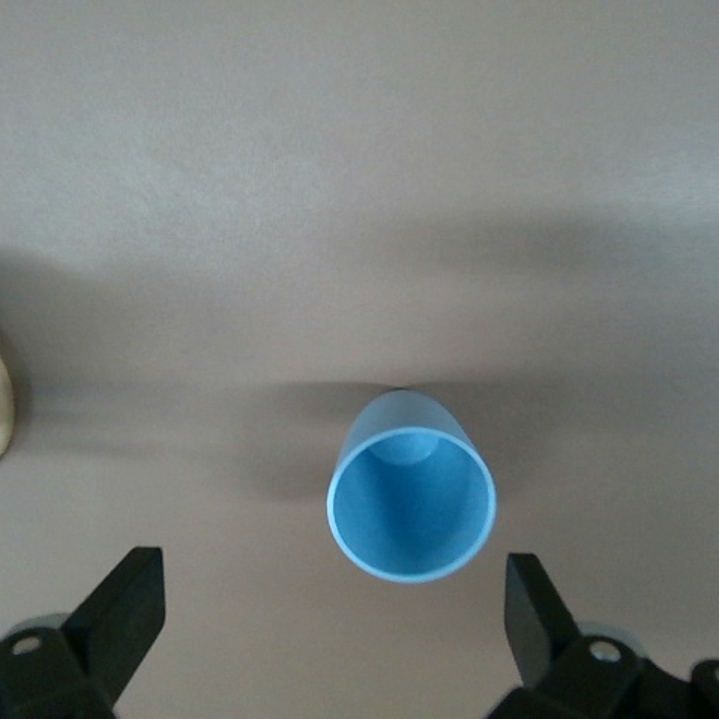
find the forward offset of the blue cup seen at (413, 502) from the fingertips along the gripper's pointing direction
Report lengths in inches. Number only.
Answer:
6.7
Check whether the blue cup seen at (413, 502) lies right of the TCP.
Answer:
Yes.
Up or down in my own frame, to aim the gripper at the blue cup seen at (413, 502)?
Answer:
down
